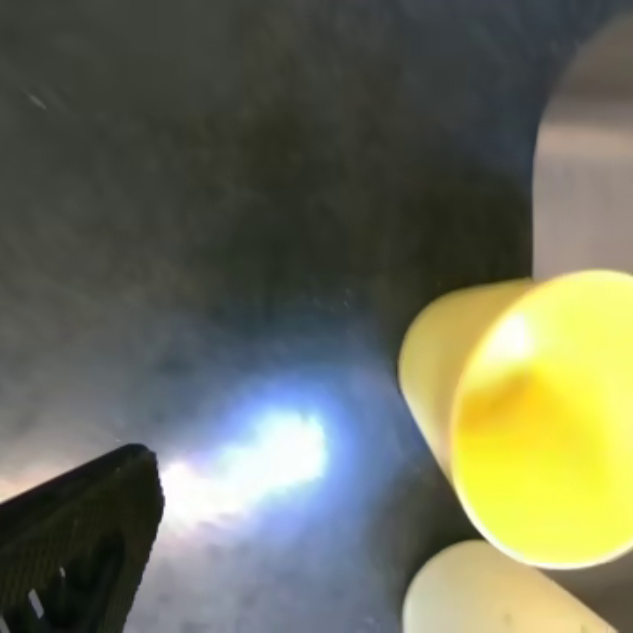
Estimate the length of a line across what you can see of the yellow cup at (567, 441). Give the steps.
Real size ≈ 7.8 cm
Edge pixels: (535, 282), (592, 563)
Apparent size = sqrt((592 - 535)^2 + (563 - 282)^2) = 287 px
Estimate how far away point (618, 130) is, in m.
0.24
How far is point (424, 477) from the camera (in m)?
0.22
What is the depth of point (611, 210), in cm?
24.0
